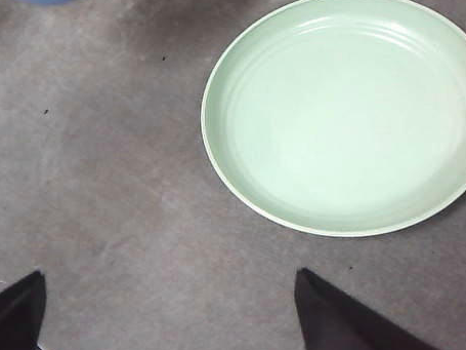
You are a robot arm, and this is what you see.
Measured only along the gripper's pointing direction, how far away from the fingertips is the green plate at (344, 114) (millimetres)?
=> 241
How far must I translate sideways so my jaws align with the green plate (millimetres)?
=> right: 133
